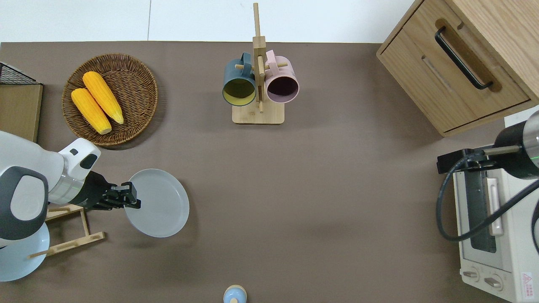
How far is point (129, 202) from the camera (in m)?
0.684
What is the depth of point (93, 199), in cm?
58.9
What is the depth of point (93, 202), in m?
0.595
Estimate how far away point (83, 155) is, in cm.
54.9
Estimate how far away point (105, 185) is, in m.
0.611
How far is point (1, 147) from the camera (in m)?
0.439
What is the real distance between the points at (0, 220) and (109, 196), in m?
0.230
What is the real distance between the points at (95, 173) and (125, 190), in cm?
6.9
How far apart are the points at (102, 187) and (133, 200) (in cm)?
8.6
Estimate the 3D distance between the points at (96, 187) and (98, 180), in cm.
1.7
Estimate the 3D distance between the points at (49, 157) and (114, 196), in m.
0.161
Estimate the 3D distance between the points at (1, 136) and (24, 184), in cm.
8.2
